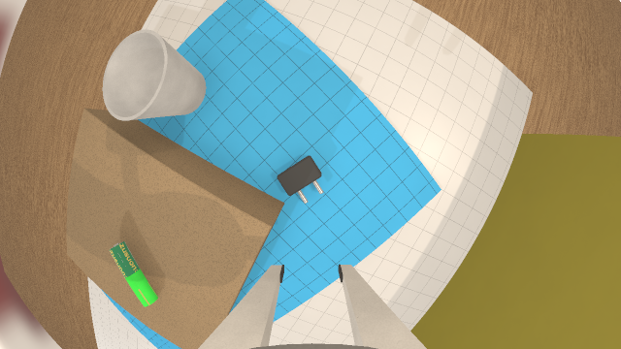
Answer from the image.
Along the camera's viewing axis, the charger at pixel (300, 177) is 240 millimeters out.
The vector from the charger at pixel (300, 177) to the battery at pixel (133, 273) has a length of 202 millimeters.
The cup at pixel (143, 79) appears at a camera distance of 202 millimeters.
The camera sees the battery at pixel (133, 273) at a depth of 183 millimeters.
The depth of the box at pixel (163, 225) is 191 millimeters.
